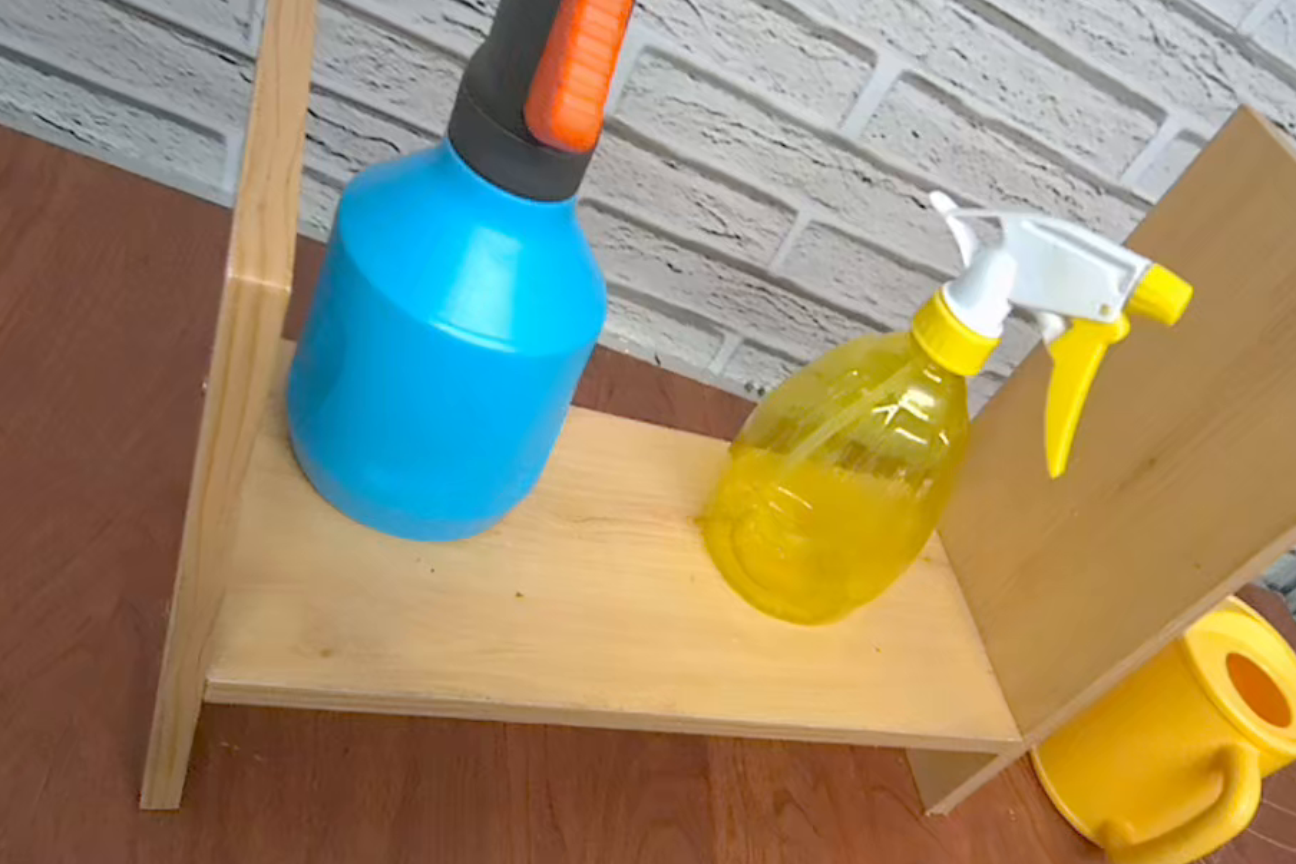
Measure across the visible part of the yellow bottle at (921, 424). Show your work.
Actual size ≈ 18.3 cm
Endpoints: (769, 612), (1082, 228)
Apparent size = √((1082 - 769)² + (612 - 228)²) = 495 px
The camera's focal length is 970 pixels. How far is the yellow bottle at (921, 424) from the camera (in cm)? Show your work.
Depth = focal length × actual size / apparent size = 970 × 18.3 / 495 = 35.9 cm
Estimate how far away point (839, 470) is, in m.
0.37
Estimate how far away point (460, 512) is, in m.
0.34
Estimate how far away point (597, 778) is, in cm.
42.4
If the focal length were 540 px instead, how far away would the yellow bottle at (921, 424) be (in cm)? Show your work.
Depth = focal length × actual size / apparent size = 540 × 18.3 / 495 = 20.0 cm
